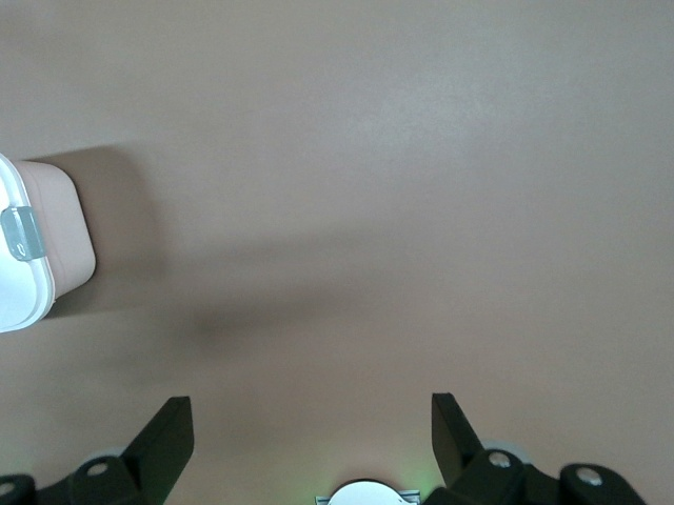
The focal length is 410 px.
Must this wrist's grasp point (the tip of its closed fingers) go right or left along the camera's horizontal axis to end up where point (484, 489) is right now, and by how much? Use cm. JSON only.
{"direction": "right", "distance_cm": 4.5}

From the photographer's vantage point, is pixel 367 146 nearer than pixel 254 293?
Yes

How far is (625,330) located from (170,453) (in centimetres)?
71.0

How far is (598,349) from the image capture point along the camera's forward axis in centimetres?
64.1

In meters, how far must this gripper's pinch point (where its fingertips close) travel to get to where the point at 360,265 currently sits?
0.476

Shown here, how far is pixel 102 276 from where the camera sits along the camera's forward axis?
66.8cm

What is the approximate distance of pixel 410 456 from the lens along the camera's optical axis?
27.68 inches

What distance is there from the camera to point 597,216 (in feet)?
1.956

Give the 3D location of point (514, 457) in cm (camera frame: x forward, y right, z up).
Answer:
(10.5, 4.6, -5.3)

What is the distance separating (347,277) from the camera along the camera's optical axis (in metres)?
0.641

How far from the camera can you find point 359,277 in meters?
0.640

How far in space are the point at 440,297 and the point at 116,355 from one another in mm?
556

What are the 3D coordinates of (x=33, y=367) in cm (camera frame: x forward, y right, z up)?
(71.3, -54.1, -20.1)

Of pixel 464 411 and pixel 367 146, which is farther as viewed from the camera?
pixel 464 411

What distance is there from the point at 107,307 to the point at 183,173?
10.55 inches

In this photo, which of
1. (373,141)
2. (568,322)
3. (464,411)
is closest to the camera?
(373,141)

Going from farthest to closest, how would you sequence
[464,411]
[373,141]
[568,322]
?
[464,411] → [568,322] → [373,141]

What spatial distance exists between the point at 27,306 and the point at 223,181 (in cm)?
30.7

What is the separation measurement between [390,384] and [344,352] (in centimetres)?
9.3

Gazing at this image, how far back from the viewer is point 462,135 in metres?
0.585

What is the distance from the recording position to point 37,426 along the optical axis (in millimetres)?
738

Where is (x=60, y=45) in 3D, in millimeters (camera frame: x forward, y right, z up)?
(592, -409, 306)

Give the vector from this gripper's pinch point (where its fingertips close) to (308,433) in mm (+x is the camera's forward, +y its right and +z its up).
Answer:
(542, -44, -253)

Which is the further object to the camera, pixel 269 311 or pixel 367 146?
pixel 269 311

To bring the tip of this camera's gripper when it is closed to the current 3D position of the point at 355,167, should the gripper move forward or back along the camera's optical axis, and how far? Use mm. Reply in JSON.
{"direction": "forward", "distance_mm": 440}

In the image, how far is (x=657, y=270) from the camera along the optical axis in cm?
60.8

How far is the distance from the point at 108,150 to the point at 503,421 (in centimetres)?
77.0
